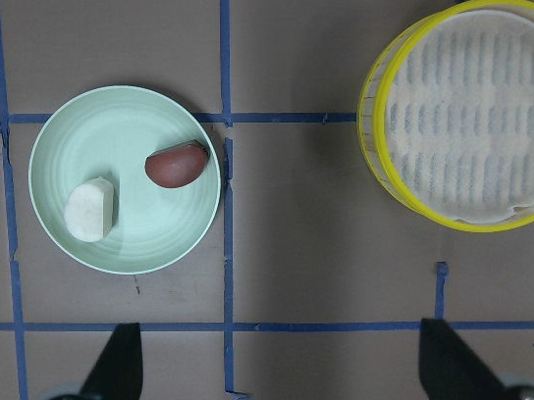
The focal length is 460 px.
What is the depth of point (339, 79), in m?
0.482
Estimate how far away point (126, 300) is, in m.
0.517
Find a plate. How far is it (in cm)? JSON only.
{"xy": [103, 134], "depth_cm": 48.5}
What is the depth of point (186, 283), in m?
0.514
